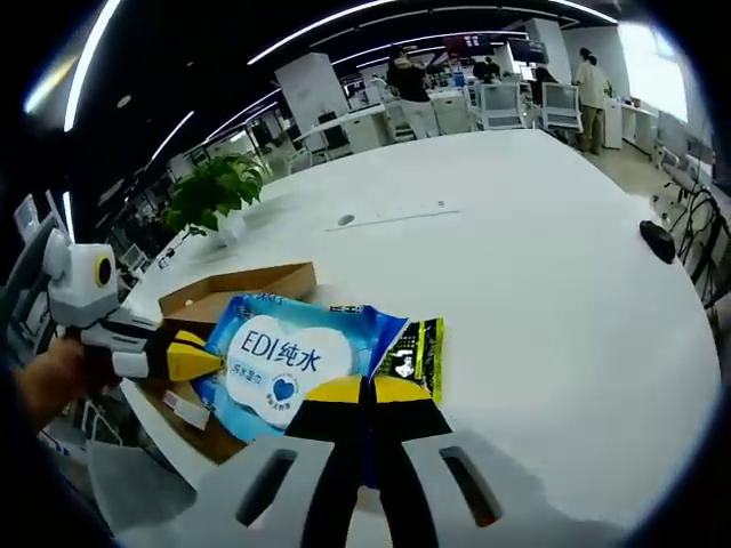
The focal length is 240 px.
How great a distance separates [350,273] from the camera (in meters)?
0.40

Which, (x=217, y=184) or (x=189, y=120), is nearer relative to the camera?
(x=217, y=184)

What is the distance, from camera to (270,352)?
0.15m

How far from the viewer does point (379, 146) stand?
283.5cm

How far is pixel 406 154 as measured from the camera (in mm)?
764

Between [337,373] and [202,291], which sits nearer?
[337,373]

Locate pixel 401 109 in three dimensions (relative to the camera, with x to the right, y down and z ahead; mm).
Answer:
(421, -1963, 2444)

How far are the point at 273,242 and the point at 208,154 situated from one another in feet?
21.78

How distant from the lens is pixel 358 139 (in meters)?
2.83

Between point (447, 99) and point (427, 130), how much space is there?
47.1cm

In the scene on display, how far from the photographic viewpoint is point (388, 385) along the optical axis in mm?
97

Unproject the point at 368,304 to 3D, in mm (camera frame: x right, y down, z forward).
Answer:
(2, 48, 334)

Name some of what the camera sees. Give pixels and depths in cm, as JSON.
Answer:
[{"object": "white pillar", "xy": [311, 94], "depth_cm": 434.8}, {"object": "flat power strip panel", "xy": [388, 214], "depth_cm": 49.5}, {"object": "wide white table", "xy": [548, 263], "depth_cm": 27.0}, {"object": "potted plant", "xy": [214, 192], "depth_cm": 58.2}]

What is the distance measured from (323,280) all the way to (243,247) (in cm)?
39.0

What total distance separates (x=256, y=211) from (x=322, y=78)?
5.31m

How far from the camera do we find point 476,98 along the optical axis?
181.6 cm

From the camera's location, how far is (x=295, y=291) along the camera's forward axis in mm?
324

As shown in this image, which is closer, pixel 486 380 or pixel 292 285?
pixel 486 380
